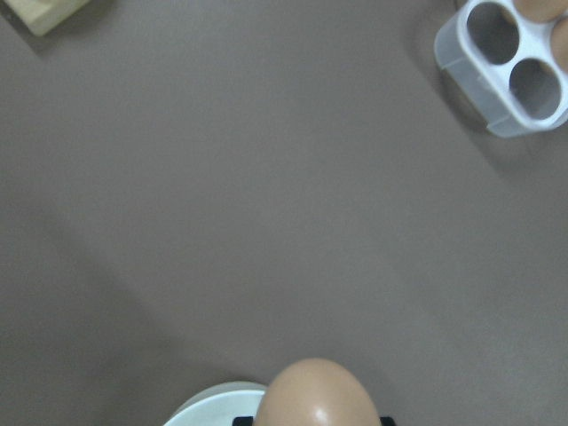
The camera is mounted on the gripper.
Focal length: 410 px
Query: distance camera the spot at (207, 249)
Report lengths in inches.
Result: Maybe 10.3 in.
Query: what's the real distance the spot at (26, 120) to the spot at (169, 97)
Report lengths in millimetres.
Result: Estimated: 84 mm.
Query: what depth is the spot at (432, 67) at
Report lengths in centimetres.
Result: Depth: 29.3 cm.
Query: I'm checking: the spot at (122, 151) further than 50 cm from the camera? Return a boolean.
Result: false
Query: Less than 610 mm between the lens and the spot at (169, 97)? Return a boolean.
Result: true
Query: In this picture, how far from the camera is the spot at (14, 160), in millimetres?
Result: Roughly 242 mm.
